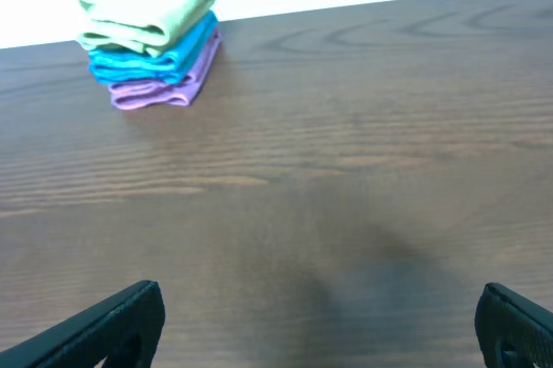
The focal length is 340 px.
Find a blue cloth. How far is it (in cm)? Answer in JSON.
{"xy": [119, 66], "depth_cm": 38.0}
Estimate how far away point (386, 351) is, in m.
0.228
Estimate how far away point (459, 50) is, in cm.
44.7
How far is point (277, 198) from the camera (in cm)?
31.6
